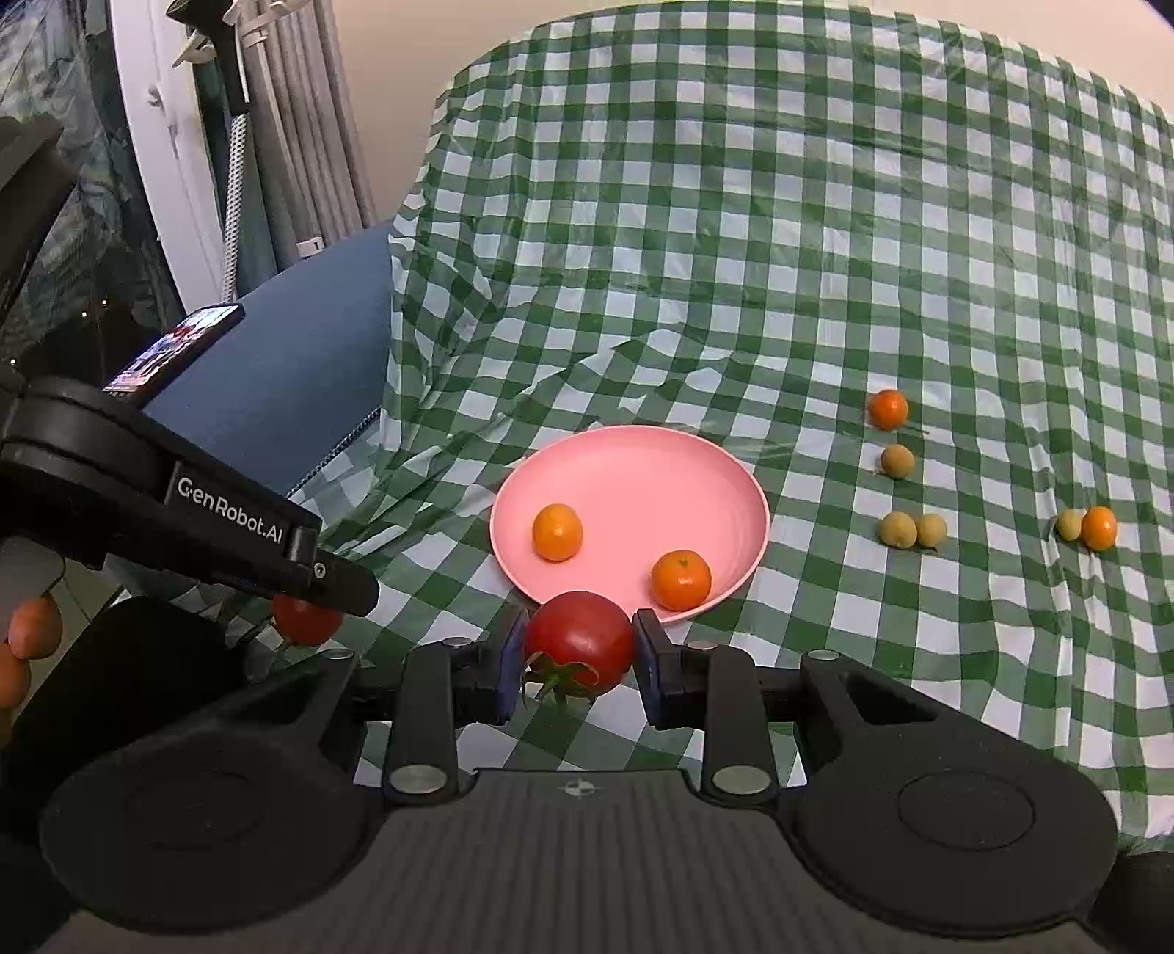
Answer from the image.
Prompt: With respect to the image's vertical axis, is the red tomato at (572,627) displaced down or up from the cloth at (727,223)?
Response: Down

Prompt: Judging by depth from the camera, is the orange at (682,581) farther or closer than the cloth at (727,223)?
Response: Closer

Prompt: Is the width of the orange at (682,581) greater than 0.016 m?
Response: Yes

